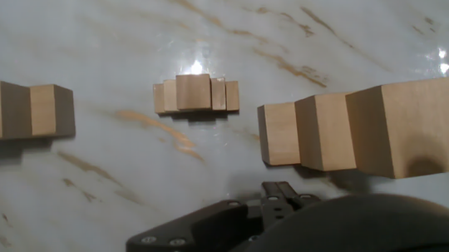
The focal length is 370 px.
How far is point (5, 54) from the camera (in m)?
0.413
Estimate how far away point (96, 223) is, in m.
0.401
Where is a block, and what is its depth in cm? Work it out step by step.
Position in the image: (410, 117)
Endpoints: (406, 83), (418, 175)
Apparent size = √((418 - 406)² + (175 - 83)²) = 93 px
Real size ≈ 5.8 cm
Depth = focal length × real size / apparent size = 370 × 5.8 / 93 = 23.1 cm
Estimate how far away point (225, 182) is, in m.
0.405
